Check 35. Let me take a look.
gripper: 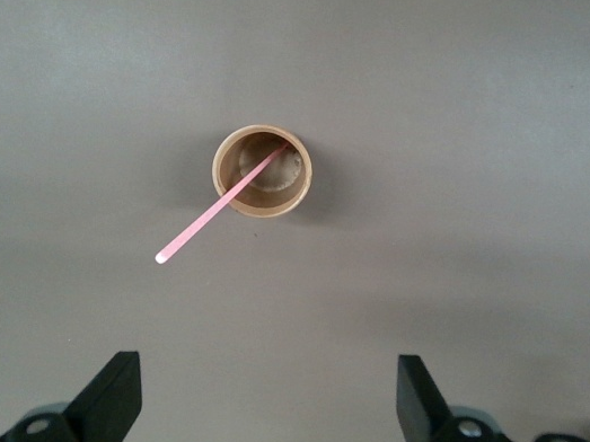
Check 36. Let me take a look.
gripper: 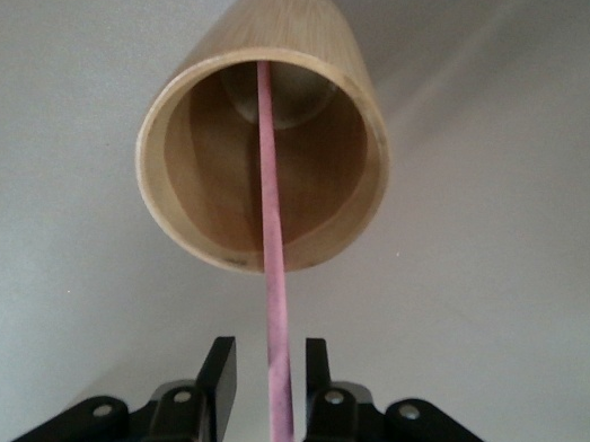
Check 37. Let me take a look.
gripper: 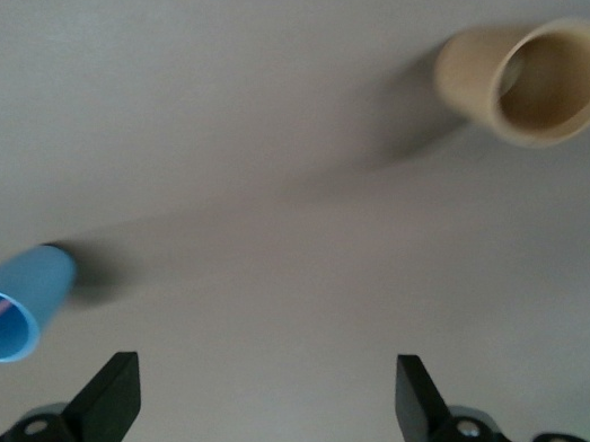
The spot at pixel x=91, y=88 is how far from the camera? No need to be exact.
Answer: 40 cm
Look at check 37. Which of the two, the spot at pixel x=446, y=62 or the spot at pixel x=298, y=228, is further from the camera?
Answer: the spot at pixel x=298, y=228
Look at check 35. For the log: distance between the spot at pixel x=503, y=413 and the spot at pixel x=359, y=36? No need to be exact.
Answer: 49 cm
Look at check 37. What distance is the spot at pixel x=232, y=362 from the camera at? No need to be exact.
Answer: 54 cm
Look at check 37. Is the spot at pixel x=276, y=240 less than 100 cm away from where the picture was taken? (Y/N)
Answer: Y
